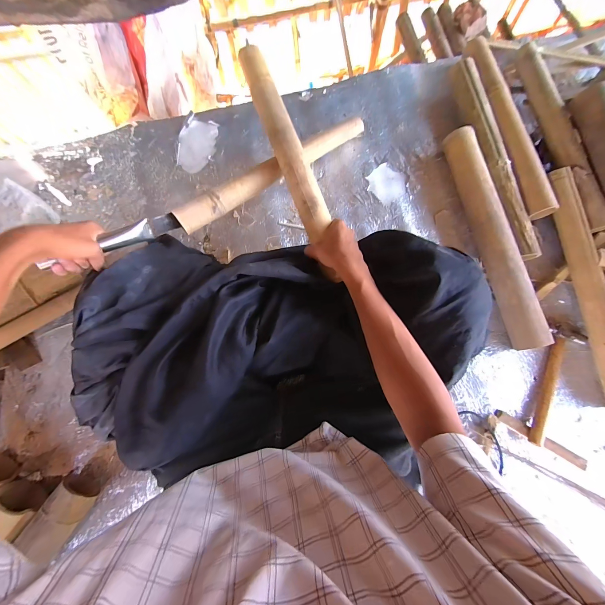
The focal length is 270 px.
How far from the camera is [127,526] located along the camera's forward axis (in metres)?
0.27

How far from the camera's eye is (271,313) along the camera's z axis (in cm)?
48.0

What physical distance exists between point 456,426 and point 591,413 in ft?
1.53

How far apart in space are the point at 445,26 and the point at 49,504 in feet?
5.01

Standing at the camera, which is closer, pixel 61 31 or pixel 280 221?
pixel 280 221

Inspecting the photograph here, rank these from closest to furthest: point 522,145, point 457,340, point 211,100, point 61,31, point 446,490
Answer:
point 446,490 → point 457,340 → point 522,145 → point 61,31 → point 211,100

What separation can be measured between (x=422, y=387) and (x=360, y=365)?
11.7 cm

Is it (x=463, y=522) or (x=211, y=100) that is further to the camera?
(x=211, y=100)

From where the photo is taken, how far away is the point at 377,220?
664 millimetres

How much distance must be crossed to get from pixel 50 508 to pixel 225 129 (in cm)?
90.4

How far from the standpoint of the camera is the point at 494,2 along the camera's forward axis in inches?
47.50

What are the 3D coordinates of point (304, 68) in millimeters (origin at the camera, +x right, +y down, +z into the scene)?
(12, -1109, 1269)

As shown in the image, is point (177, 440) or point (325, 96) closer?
point (177, 440)

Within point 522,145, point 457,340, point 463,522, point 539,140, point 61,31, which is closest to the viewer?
point 463,522

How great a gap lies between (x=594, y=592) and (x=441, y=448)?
0.435 feet

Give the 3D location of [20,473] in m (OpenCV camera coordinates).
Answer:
(-0.560, 0.341, 0.531)

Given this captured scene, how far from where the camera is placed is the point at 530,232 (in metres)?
0.59

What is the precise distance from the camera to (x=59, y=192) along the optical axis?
0.68 metres

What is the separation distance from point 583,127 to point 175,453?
3.485 feet

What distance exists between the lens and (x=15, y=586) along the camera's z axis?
0.20 m

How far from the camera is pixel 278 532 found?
28.6cm

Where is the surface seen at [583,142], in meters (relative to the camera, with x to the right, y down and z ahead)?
(0.638, -0.364, 0.608)

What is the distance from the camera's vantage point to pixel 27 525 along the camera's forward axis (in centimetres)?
47.7
